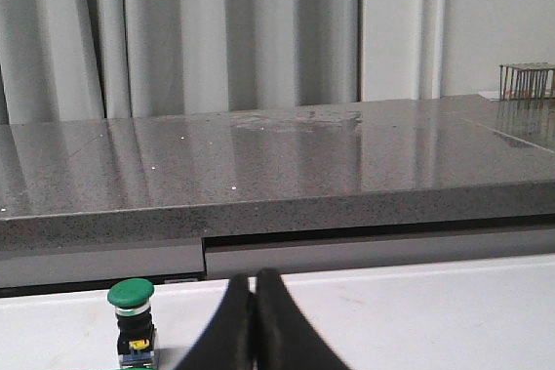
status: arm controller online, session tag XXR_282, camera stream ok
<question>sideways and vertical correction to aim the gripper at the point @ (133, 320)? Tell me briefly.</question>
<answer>Just 10.1 centimeters left and 17.9 centimeters down.</answer>
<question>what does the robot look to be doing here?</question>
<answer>It seems to be positioned in front of a counter with its gripper empty, but the exact task isn't clear.</answer>
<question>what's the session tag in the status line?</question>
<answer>XXR_282</answer>
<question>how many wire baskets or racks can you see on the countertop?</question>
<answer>one</answer>
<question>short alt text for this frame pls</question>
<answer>Wrist camera view of kitchen counter</answer>
